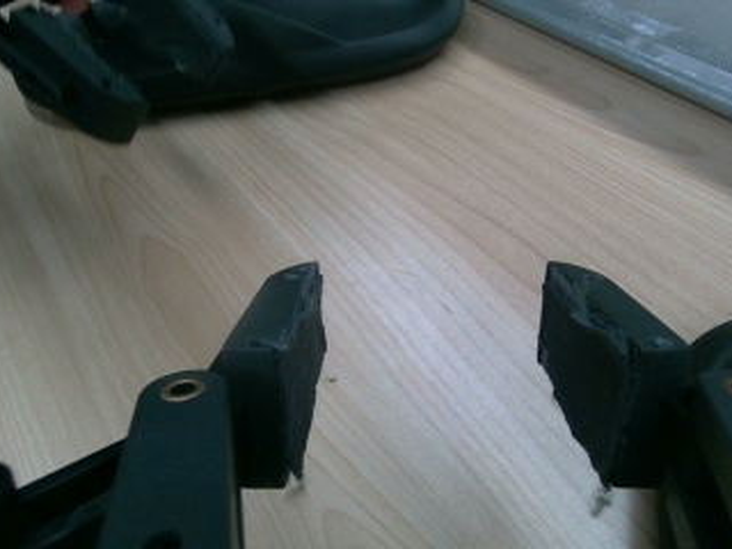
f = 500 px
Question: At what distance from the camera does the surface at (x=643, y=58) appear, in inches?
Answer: roughly 9.9 in

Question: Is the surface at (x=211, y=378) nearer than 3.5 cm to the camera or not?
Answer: no

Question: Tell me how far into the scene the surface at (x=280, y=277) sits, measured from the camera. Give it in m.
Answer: roughly 0.095 m

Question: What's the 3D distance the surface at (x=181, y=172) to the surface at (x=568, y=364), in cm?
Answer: roughly 23.9 cm

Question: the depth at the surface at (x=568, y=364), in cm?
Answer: roughly 8.6 cm

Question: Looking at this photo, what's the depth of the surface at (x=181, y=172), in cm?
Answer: roughly 27.1 cm

